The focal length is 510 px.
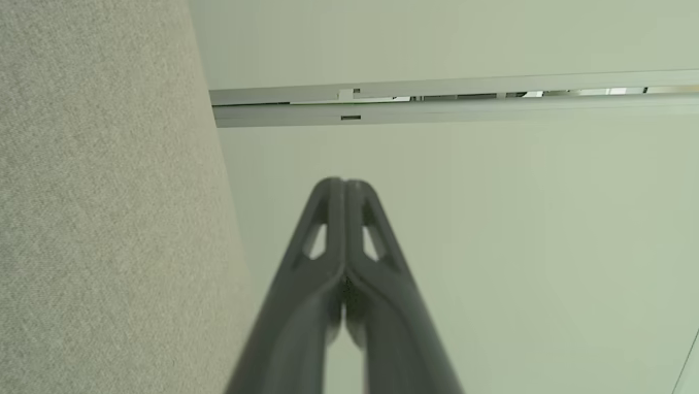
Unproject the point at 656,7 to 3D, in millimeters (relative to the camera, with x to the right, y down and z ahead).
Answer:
(407, -251, 666)

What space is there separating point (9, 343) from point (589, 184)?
80.5cm

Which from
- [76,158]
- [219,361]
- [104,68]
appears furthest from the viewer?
[219,361]

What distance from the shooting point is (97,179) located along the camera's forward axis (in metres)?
0.26

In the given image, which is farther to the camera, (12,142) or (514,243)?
(514,243)

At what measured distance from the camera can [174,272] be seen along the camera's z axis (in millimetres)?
365

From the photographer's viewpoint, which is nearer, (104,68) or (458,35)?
(104,68)

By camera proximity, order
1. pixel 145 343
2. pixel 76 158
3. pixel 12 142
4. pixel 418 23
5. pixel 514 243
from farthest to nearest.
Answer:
1. pixel 514 243
2. pixel 418 23
3. pixel 145 343
4. pixel 76 158
5. pixel 12 142

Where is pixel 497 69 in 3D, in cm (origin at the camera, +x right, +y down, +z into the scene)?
(21.3, -18.5, 73.1)

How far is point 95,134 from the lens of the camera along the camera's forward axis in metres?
0.26

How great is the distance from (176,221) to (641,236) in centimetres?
78.6

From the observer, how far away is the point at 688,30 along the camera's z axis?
0.68m

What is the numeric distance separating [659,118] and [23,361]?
2.718 feet

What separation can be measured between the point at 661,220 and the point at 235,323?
0.71 meters

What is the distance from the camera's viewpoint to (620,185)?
2.661ft

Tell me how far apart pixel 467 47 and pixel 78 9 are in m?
0.58

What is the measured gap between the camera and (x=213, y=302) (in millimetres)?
451

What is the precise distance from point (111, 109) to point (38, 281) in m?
0.10

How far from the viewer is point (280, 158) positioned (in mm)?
810

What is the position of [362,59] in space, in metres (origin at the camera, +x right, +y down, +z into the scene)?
(0.018, -0.202, 0.732)

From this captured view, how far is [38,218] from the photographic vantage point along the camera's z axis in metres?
0.22

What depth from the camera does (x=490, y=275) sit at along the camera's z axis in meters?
0.91

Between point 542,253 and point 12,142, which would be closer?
point 12,142
